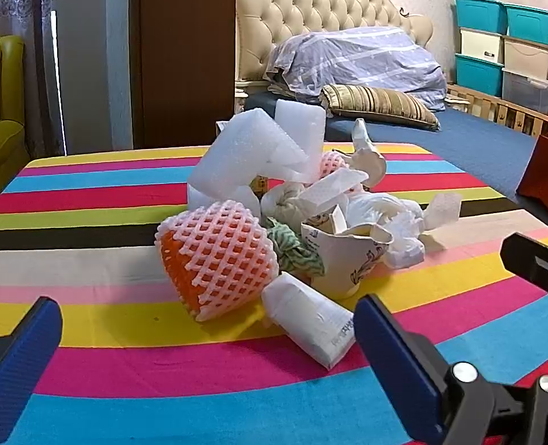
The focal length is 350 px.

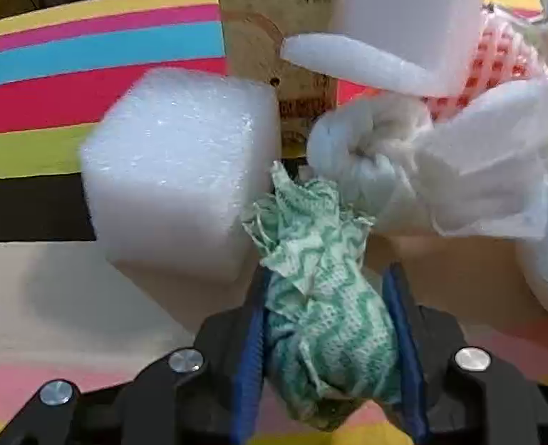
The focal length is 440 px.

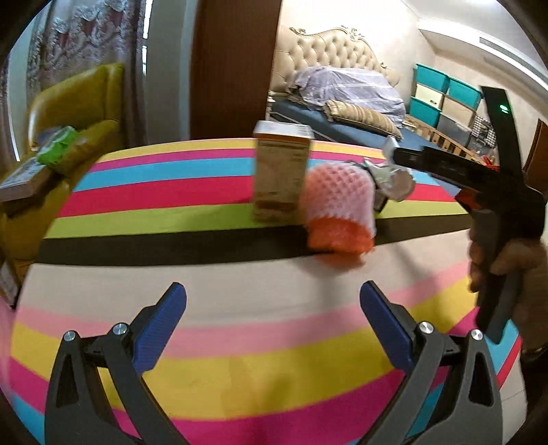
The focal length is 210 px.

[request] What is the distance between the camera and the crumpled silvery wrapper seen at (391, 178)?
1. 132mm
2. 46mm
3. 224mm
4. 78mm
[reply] 3. 224mm
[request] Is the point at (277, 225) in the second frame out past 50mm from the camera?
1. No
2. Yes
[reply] 2. Yes
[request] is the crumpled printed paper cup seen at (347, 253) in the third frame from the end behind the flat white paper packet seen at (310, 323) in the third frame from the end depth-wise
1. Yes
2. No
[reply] 1. Yes
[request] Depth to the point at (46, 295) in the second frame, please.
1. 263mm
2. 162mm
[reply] 2. 162mm
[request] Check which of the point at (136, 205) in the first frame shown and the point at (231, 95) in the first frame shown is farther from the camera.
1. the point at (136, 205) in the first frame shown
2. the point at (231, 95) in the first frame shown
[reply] 2. the point at (231, 95) in the first frame shown
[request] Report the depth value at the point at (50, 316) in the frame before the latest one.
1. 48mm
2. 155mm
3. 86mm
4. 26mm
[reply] 2. 155mm
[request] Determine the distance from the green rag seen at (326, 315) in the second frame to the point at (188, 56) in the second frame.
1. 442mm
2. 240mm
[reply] 2. 240mm
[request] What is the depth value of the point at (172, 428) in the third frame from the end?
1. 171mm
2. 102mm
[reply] 1. 171mm
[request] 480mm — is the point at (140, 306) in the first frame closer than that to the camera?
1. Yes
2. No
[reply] 1. Yes
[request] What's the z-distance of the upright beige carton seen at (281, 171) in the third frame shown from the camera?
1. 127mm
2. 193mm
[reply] 2. 193mm
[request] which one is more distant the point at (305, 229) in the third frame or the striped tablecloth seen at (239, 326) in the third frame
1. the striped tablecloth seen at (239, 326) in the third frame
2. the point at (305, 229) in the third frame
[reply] 2. the point at (305, 229) in the third frame
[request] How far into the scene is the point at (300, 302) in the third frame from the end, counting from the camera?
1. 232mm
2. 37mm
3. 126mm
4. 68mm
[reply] 1. 232mm
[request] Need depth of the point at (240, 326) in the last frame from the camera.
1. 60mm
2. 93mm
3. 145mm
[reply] 3. 145mm
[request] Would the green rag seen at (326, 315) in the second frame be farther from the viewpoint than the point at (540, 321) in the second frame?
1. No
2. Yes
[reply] 1. No
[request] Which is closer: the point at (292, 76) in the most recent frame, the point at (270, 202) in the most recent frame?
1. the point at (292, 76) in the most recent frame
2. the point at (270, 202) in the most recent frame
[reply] 2. the point at (270, 202) in the most recent frame
